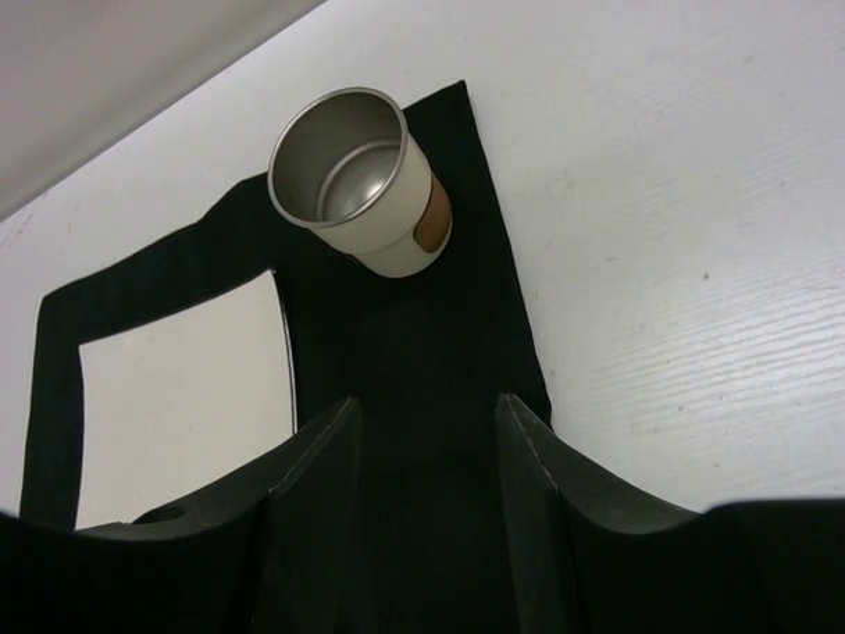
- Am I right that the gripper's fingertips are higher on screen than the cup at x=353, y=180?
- no
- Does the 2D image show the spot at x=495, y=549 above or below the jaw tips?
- below
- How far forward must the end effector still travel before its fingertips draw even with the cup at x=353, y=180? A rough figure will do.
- 19 cm
